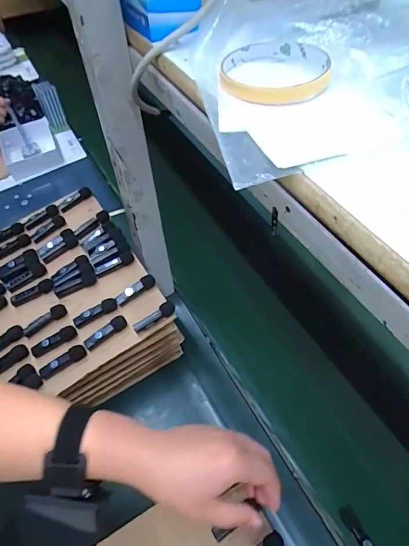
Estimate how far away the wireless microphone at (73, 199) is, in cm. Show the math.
Opposite edges: (58, 208), (90, 189)
Physical size across the line of sight: about 6.8 cm
Size in pixels = sqrt((90 - 58)^2 + (208 - 189)^2) = 37 px
Focal length: about 380 px
Depth = focal length * physical size / size in pixels = 380 * 6.8 / 37 = 69.8 cm
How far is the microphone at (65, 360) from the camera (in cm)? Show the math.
Opposite edges: (39, 375), (84, 348)
Physical size across the line of sight: about 7.2 cm
Size in pixels = sqrt((84 - 39)^2 + (375 - 348)^2) = 52 px
Depth = focal length * physical size / size in pixels = 380 * 7.2 / 52 = 52.6 cm
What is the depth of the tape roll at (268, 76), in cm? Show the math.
Opposite edges: (219, 79), (331, 67)
Physical size across the line of sight: about 8.4 cm
Size in pixels = sqrt((331 - 219)^2 + (79 - 67)^2) = 113 px
Depth = focal length * physical size / size in pixels = 380 * 8.4 / 113 = 28.2 cm
